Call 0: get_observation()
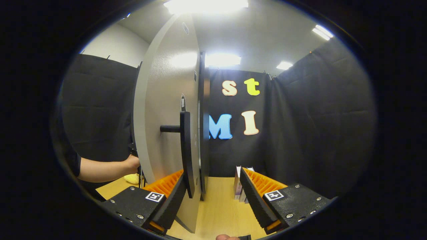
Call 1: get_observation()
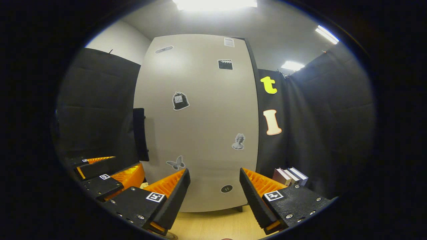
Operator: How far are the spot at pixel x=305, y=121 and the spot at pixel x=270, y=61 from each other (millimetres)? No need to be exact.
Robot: roughly 1115mm
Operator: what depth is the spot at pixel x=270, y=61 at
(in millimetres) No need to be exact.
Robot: Estimated at 1176mm.
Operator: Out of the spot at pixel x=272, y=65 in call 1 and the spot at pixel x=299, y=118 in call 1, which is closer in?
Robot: The spot at pixel x=299, y=118 in call 1 is closer to the camera.
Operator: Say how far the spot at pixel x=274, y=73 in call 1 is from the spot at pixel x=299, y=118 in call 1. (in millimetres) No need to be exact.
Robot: Somewhere around 756mm.
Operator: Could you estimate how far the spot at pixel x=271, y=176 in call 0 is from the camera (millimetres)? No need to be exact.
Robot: Looks like 771mm.
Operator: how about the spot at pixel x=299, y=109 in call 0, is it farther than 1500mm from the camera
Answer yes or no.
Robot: no
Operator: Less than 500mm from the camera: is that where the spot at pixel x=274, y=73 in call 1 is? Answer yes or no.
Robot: no
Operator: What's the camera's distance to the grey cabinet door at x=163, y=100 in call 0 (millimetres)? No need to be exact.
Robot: 125mm or so.
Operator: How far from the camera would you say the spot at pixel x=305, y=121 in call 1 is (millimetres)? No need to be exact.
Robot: Somewhere near 716mm.
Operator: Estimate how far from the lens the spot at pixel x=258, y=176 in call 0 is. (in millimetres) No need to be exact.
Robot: About 106mm.
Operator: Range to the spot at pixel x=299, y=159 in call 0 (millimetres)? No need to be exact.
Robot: The camera is 595mm from the spot at pixel x=299, y=159 in call 0.
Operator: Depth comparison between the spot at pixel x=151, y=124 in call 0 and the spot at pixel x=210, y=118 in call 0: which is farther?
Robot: The spot at pixel x=210, y=118 in call 0 is further.
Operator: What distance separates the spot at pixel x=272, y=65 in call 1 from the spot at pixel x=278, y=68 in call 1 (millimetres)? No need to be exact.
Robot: Just about 98mm.
